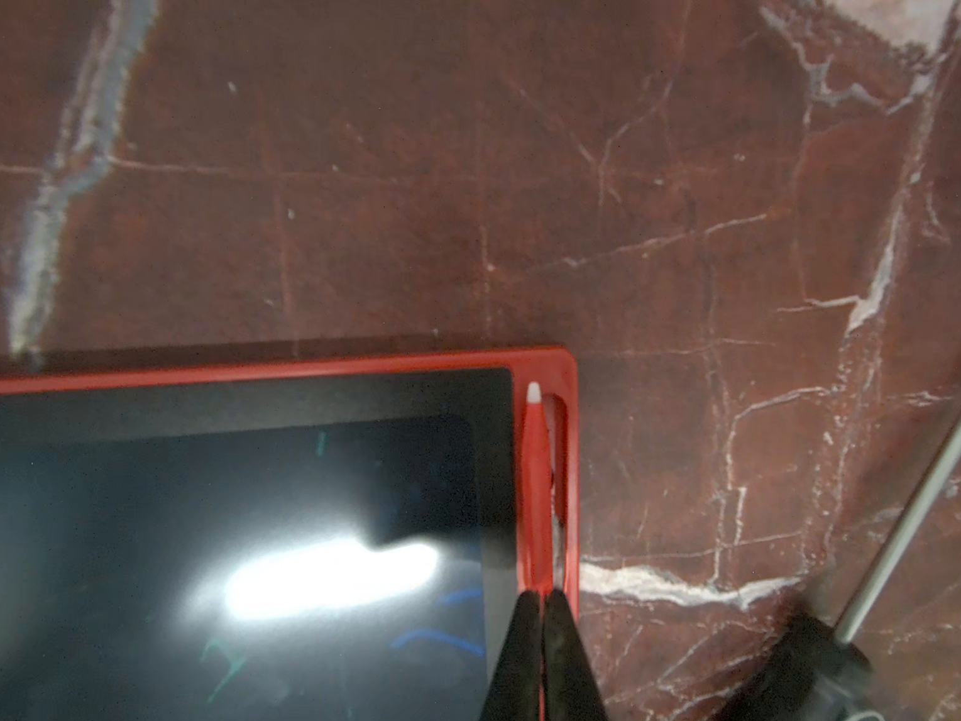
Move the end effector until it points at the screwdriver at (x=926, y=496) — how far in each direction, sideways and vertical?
Right: 4.4 inches and up: 0.1 inches.

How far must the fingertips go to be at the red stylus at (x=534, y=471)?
1.2 inches.

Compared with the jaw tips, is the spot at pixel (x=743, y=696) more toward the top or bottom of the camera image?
Bottom.

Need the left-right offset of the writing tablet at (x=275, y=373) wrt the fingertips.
Left: 2.1 inches.

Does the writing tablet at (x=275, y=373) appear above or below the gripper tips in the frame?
Above.

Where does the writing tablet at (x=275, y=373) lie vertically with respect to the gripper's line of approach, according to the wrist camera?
Up: 1.9 inches.

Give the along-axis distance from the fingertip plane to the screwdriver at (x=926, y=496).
1.3 inches.

